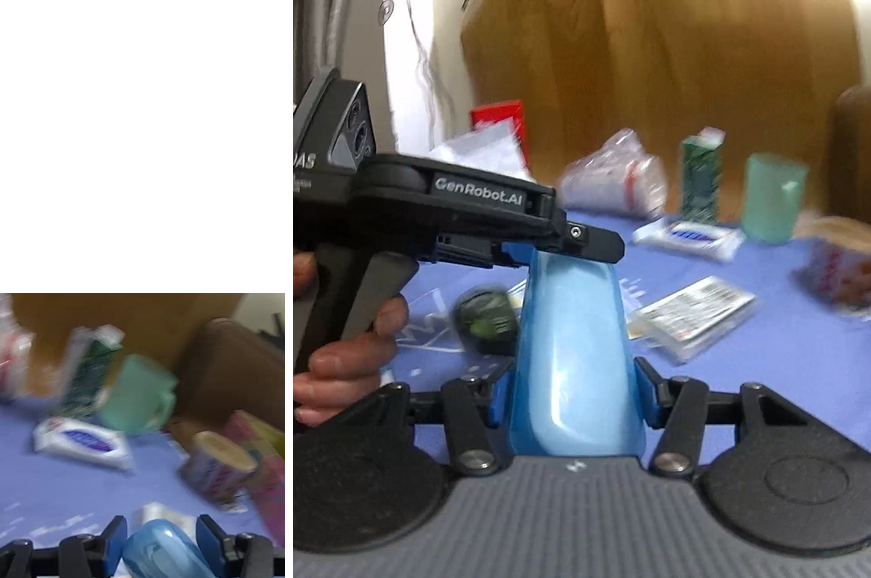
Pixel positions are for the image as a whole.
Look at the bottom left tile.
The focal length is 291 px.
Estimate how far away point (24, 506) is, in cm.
19.9
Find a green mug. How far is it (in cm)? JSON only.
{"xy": [140, 394], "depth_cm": 38.7}
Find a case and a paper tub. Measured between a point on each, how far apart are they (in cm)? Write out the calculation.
Case: pixel (171, 562), depth ≈ 11.2 cm
Paper tub: pixel (214, 468), depth ≈ 34.0 cm
Offset across the image ≈ 6.1 cm
Depth offset = 34.0 - 11.2 = 22.8 cm
Total distance = √(offset across the image² + depth offset²) = √(6.1² + 22.8²) = 23.6 cm
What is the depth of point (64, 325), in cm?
39.4
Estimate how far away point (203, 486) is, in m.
0.349
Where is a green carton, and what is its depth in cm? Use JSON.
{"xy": [86, 371], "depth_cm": 31.6}
